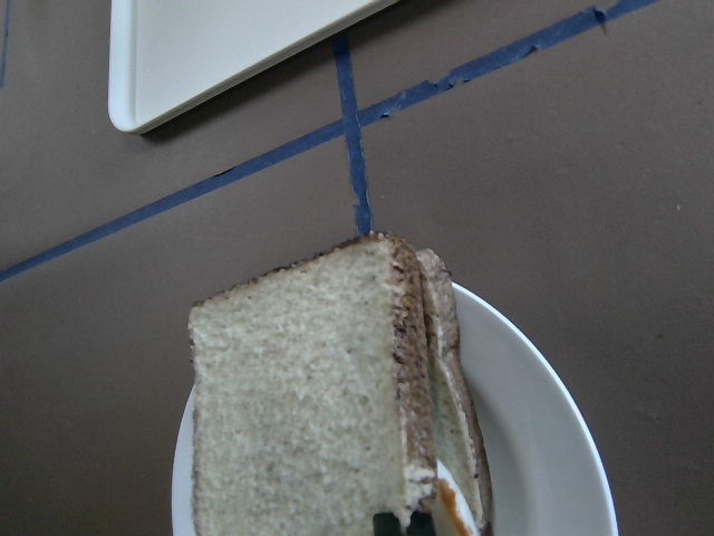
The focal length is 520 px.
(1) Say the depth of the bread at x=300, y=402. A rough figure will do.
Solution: 150 mm
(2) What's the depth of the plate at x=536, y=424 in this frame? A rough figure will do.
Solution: 199 mm
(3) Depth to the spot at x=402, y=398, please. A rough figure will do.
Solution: 135 mm
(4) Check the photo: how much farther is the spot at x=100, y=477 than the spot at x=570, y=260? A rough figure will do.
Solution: 145 mm
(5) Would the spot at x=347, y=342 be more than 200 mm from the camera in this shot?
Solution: No
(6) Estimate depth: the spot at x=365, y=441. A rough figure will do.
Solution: 136 mm
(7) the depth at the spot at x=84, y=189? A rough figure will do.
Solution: 443 mm
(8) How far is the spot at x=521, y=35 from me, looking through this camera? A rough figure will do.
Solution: 253 mm
